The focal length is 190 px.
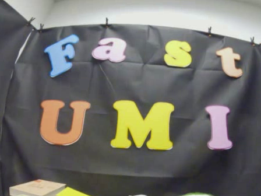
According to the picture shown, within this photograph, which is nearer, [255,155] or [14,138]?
[255,155]

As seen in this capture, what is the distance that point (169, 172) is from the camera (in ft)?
3.044

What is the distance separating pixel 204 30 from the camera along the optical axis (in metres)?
1.333

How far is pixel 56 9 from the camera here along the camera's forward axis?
1739 millimetres

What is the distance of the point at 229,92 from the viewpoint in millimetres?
1087

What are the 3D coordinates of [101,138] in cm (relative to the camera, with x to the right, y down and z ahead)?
(-16.6, 26.2, 103.5)

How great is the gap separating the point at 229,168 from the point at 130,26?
1330mm

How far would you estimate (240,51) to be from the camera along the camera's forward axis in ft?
3.931

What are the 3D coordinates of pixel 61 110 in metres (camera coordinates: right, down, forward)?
(-0.434, 0.073, 1.126)

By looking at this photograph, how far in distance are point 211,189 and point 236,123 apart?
1.603 feet

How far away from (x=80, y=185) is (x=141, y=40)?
45.51 inches

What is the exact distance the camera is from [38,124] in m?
1.113

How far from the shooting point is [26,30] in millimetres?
1383

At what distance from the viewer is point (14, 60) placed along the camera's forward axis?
49.60 inches

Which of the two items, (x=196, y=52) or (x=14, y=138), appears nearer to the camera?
(x=14, y=138)

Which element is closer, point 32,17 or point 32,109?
point 32,109

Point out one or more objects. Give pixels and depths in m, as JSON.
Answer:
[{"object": "flat tan box", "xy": [38, 188], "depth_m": 0.646}]

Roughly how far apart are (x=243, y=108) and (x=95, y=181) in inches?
40.80
